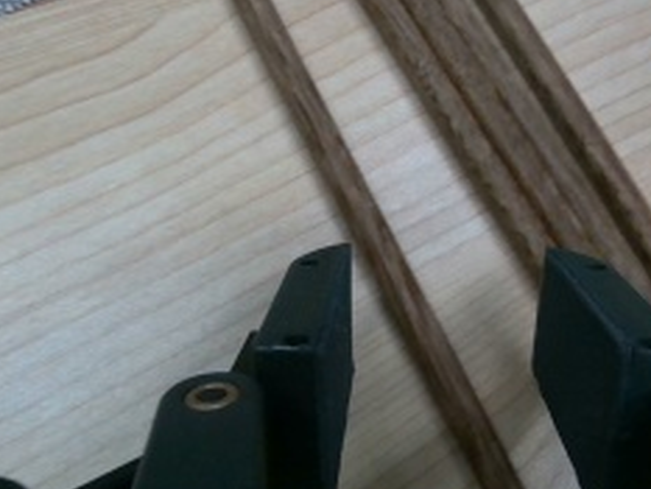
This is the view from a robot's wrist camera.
Q1. From the camera's point of view, is point (562, 241) or point (490, 46) farther away?
A1. Point (490, 46)

Q2. From the camera's point of view, is point (565, 350) or point (646, 104) farther away?
A2. Point (646, 104)

Q3. From the camera's point of view, is point (93, 381) or point (386, 65) farther away?
A3. Point (386, 65)

